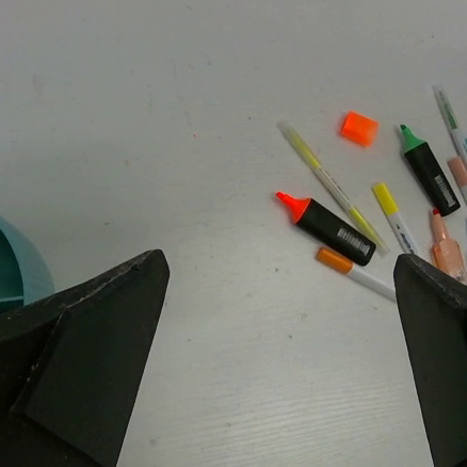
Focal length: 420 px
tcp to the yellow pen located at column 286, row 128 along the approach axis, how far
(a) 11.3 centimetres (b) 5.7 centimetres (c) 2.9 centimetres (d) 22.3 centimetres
d
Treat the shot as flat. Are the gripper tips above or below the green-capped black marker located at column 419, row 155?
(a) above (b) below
b
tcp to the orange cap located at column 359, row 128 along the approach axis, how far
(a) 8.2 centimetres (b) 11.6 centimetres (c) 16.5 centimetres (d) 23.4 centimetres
d
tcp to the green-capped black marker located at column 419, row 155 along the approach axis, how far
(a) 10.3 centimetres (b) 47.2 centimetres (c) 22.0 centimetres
c
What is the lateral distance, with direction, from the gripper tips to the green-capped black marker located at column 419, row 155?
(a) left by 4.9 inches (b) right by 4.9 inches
b
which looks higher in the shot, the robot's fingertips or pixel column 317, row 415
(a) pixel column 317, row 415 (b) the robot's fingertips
b
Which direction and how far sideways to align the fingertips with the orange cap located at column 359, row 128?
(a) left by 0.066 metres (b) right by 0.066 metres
b
